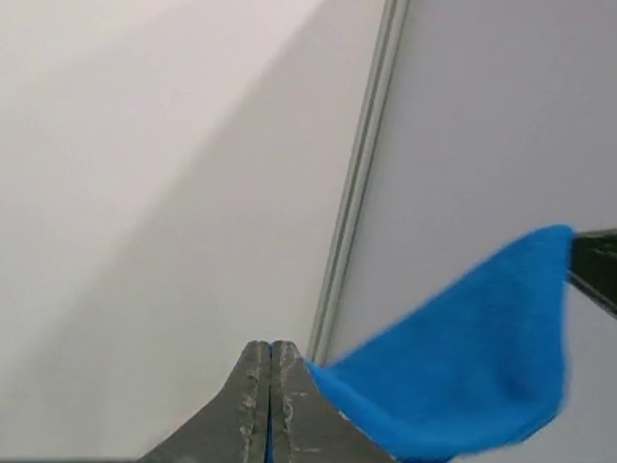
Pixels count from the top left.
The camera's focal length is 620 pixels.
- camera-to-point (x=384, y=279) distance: 103 cm.
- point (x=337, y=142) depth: 99 cm.
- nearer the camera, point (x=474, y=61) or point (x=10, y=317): Point (x=10, y=317).
